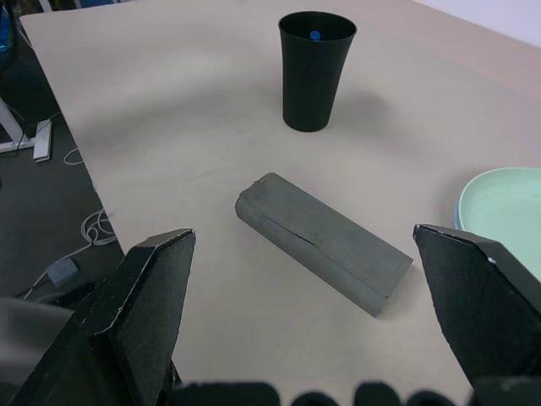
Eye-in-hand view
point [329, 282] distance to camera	25 cm
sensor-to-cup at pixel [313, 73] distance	34 cm
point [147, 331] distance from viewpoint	7 cm
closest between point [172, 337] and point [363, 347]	point [172, 337]
